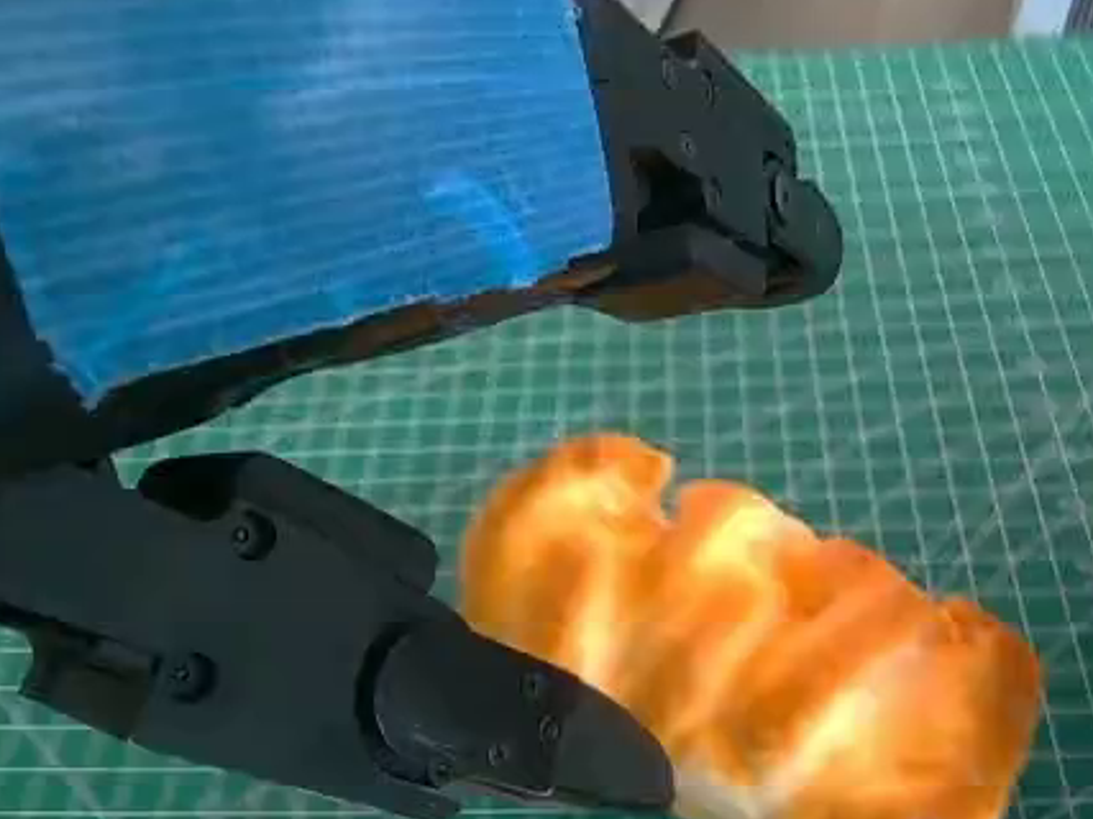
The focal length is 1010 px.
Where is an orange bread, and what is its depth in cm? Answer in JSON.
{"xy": [840, 712], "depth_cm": 16.1}
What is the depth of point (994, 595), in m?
0.221
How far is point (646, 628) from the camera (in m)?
0.176
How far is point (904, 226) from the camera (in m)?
0.295
